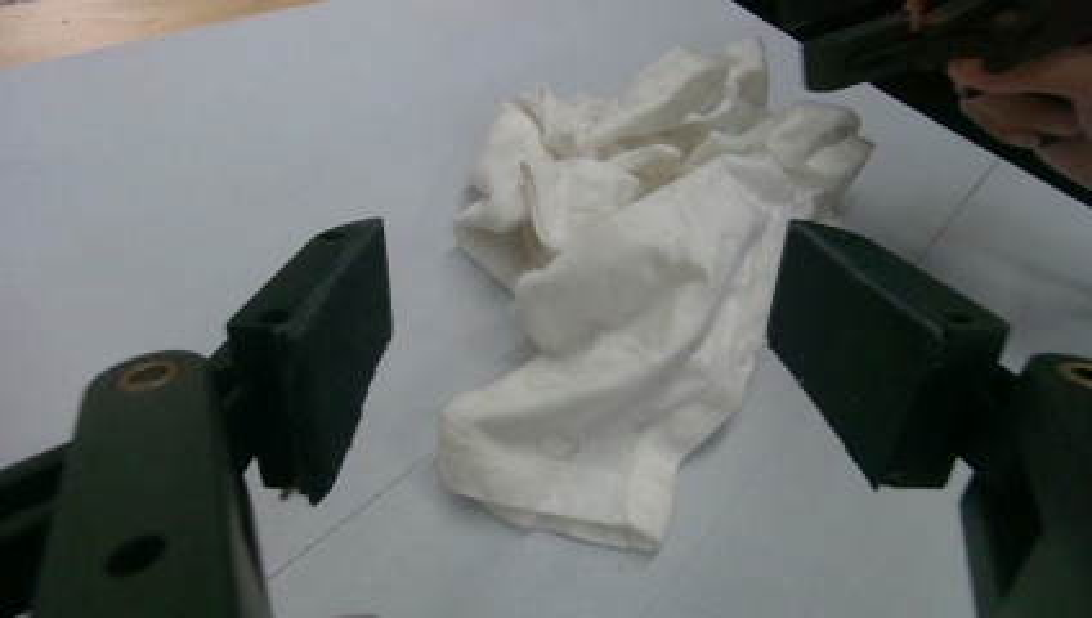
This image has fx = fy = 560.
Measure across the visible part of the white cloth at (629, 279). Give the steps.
Real span ≈ 15.1 cm
Edges: (476, 202), (761, 347)
Apparent span = √((761 − 476)² + (347 − 202)²) = 320 px
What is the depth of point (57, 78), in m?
0.28
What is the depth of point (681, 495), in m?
0.22
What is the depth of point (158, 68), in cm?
30.4
